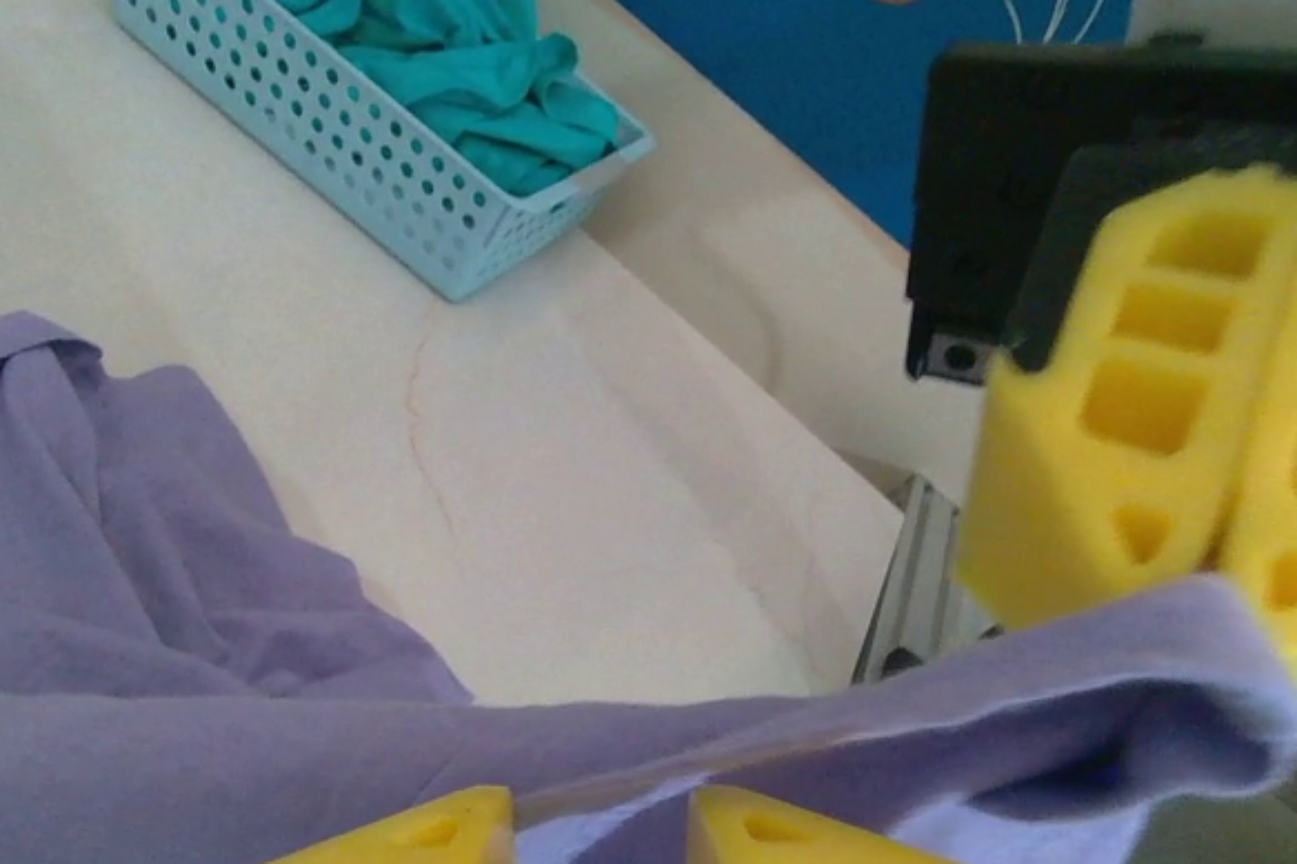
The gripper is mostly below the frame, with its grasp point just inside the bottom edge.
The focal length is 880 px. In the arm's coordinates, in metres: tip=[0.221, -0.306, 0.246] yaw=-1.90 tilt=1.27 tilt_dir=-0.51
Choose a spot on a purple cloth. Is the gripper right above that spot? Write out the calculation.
Purple cloth: at (49, 496)
Where the gripper would land: (602, 830)
Error right in the image ≈ -0.101 m
Error up in the image ≈ 0.157 m
Image right, in the arm's axes = (cos(yaw), sin(yaw)) = (cos(-1.90), sin(-1.90)) = (-0.323, -0.946)
Image up, in the arm's axes = (-sin(yaw), cos(yaw)) = (0.946, -0.323)
Move = error right * image right + error up * image up = -0.101 * (-0.323, -0.946) + 0.157 * (0.946, -0.323) = (0.181, 0.045) m
New position = tip + move = (0.221, -0.306) + (0.181, 0.045) = (0.402, -0.261) m
Length of the move = sqrt(0.181^2 + 0.045^2) = 0.187 m
Lined up (within 0.02 m)? 0.187 >= 0.02, so no
